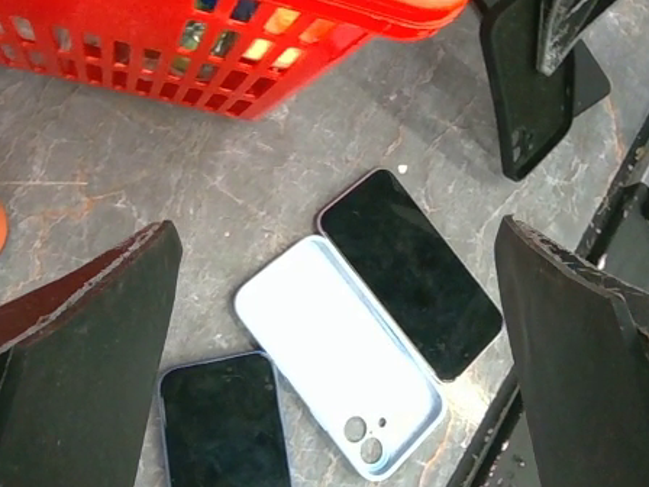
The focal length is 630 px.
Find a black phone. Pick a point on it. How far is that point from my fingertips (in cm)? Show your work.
Where the fingertips would meet: pixel (338, 236), depth ≈ 14.9 cm
Black phone: pixel (375, 228), depth ≈ 43.6 cm
Ahead = object depth − fingertip depth = 43.6 − 14.9 = 28.7 cm
Right of the fingertips ≈ 2.2 cm
Down from the fingertips ≈ 3.0 cm
Total distance = √(ahead² + right² + down²) = √(28.7² + 2.2² + 3.0²) = 28.9 cm
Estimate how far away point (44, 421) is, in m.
0.08
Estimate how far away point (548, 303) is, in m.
0.11
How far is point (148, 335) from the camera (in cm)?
12.3
